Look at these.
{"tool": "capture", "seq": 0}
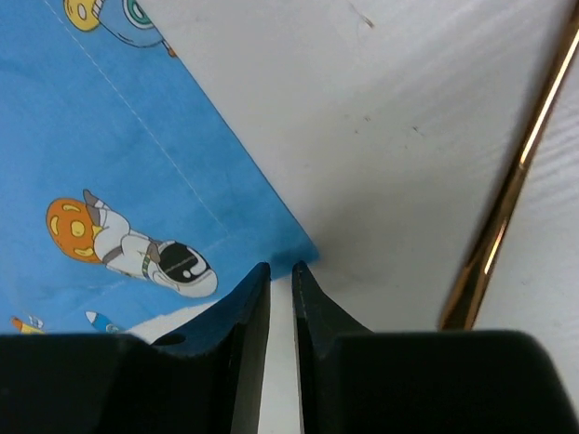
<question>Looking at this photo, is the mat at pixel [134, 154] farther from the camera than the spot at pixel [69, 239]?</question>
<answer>No</answer>
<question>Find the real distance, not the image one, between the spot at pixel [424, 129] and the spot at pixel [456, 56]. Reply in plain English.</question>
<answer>Around 2.1 cm, point to point.</answer>
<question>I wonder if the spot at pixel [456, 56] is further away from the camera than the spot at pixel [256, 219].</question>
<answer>No</answer>
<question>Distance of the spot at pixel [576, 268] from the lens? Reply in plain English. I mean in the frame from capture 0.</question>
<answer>I'd estimate 11.6 cm.</answer>
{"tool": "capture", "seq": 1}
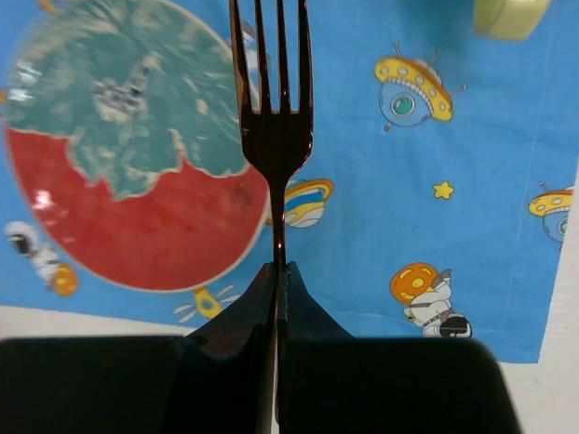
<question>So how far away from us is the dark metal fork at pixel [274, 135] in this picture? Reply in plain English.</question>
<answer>It's about 13.1 cm away.</answer>
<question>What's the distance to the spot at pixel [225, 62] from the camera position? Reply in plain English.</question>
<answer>Its depth is about 22.9 cm.</answer>
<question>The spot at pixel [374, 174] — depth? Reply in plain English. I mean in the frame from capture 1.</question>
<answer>Its depth is about 25.0 cm.</answer>
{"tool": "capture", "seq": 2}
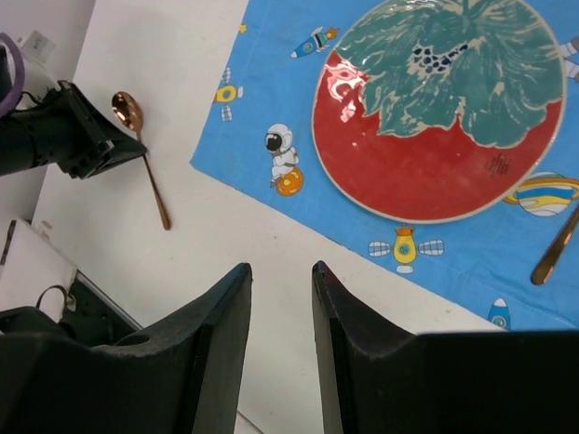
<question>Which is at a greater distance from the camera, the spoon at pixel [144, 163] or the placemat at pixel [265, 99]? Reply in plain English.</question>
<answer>The spoon is further.</answer>
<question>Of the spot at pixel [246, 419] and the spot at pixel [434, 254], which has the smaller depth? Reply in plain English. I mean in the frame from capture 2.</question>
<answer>Pretty sure it's the spot at pixel [434, 254].</answer>
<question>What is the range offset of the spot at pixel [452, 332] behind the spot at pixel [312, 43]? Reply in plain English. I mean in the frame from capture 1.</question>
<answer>About 4.2 cm.</answer>
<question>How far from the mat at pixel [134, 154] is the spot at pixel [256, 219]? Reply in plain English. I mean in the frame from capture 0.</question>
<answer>Somewhere around 5.7 cm.</answer>
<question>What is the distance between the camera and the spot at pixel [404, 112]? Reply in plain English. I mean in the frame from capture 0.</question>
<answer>It's 11.0 cm away.</answer>
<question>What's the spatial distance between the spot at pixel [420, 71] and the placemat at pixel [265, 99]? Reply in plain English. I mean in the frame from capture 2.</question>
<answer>I'd say 17.9 cm.</answer>
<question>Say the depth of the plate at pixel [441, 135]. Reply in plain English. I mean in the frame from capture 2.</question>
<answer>The plate at pixel [441, 135] sits about 33.4 cm away.</answer>
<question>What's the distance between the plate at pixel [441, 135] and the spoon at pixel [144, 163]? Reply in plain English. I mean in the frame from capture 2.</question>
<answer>Looks like 39.8 cm.</answer>
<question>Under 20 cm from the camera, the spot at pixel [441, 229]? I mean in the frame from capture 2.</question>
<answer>No</answer>
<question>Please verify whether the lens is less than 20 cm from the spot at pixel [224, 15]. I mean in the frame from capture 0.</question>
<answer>Yes</answer>
